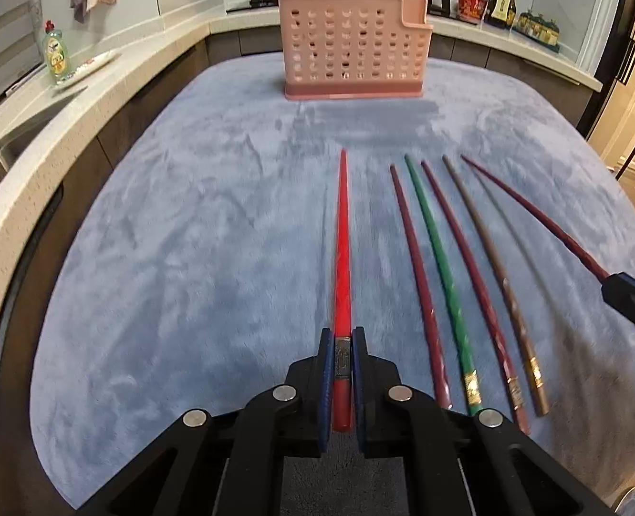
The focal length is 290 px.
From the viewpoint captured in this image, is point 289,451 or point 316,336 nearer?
point 289,451

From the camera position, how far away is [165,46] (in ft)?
1.31

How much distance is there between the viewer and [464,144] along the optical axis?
26.8 centimetres

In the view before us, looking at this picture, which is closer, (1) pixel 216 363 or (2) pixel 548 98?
(1) pixel 216 363

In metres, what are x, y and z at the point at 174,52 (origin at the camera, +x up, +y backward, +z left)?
(0.414, -0.436, 0.301)

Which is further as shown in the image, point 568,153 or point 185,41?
point 185,41

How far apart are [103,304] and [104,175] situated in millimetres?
264

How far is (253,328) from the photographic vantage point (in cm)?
17.0

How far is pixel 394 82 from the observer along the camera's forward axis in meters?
0.32

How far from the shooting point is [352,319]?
171 mm

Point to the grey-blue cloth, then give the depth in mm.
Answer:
(174, 260), 201 mm

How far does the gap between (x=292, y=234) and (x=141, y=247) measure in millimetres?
126

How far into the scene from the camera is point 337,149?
0.26 meters

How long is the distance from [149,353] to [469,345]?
0.20 m

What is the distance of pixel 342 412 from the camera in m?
0.10

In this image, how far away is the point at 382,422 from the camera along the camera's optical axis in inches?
2.59

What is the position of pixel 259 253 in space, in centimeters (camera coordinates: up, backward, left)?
(0.3, -20.1, 4.0)

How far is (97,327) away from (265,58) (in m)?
0.51

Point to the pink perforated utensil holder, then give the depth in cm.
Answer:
[351,50], 27.7 cm

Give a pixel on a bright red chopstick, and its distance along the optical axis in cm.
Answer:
(341,246), 19.2 cm

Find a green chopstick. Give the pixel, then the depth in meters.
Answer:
(446, 279), 0.178 meters
